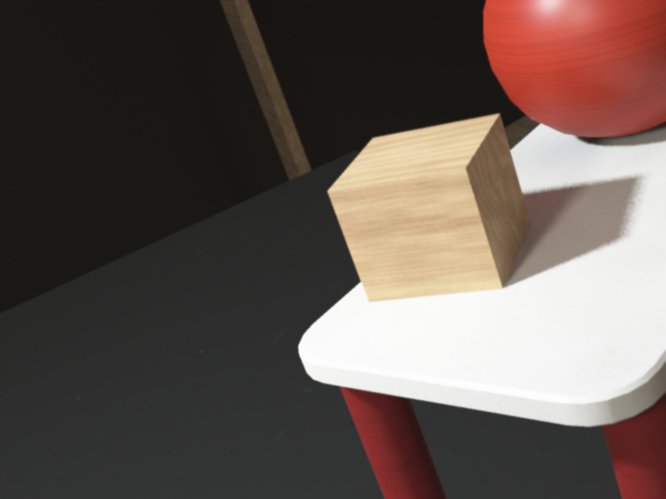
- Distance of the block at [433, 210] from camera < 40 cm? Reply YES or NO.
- YES
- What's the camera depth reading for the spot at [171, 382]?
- 81 cm
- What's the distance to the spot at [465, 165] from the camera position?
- 25 cm
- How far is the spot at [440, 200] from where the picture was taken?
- 25 cm
